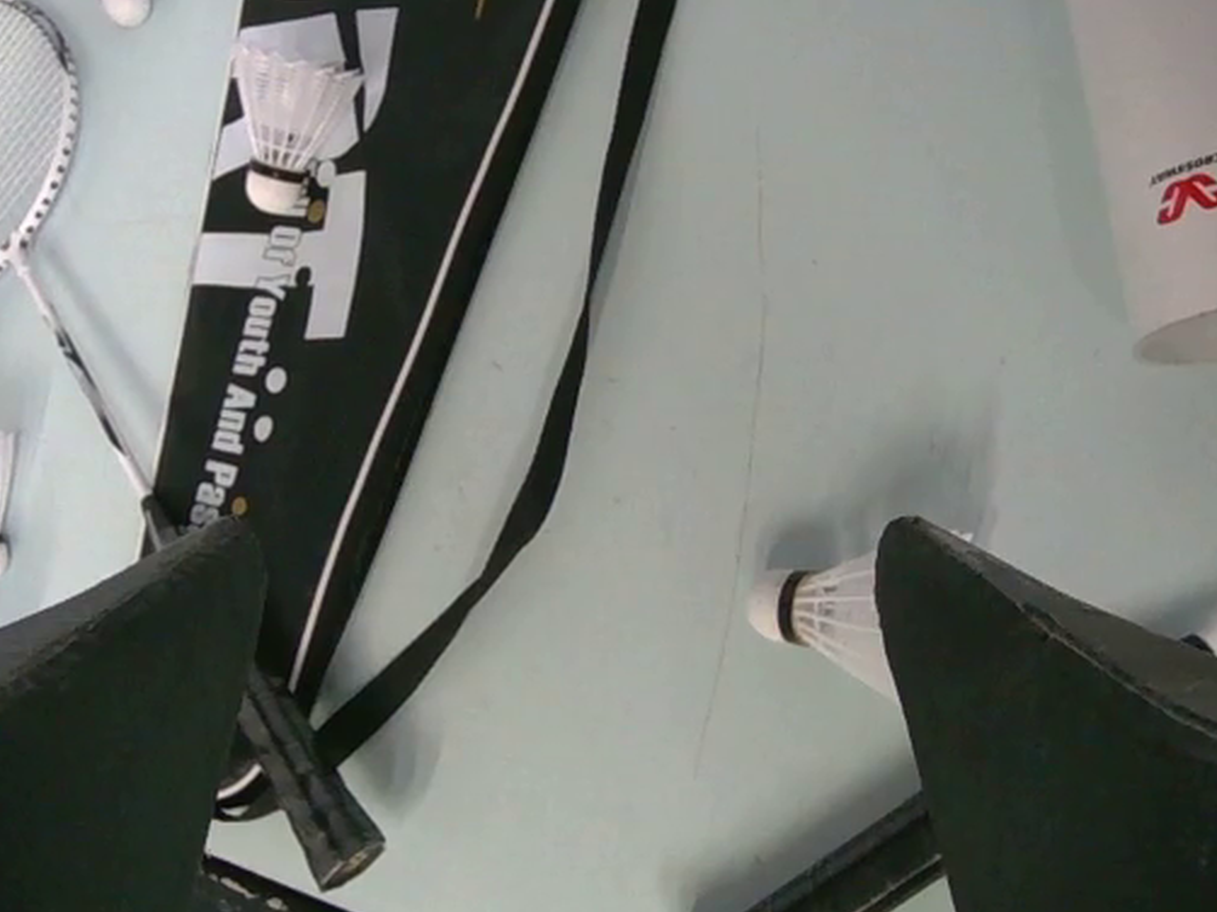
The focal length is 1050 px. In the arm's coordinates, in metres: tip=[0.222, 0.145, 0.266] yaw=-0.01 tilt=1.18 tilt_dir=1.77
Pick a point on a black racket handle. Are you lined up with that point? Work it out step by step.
Black racket handle: at (883, 864)
Where the gripper would land if it went straight down: (888, 621)
Error right in the image ~ -0.005 m
Error up in the image ~ -0.080 m
Image right, in the arm's axes = (cos(yaw), sin(yaw)) = (cos(-0.01), sin(-0.01)) = (1.000, -0.010)
Image up, in the arm's axes = (-sin(yaw), cos(yaw)) = (0.010, 1.000)
Move = error right * image right + error up * image up = -0.005 * (1.000, -0.010) + (-0.080) * (0.010, 1.000) = (-0.006, -0.080) m
New position = tip + move = (0.222, 0.145) + (-0.006, -0.080) = (0.216, 0.065) m
Distance to move = sqrt((-0.006)**2 + (-0.080)**2) = 0.080 m
Lined up (within 0.02 m)? 0.080 >= 0.02, so no
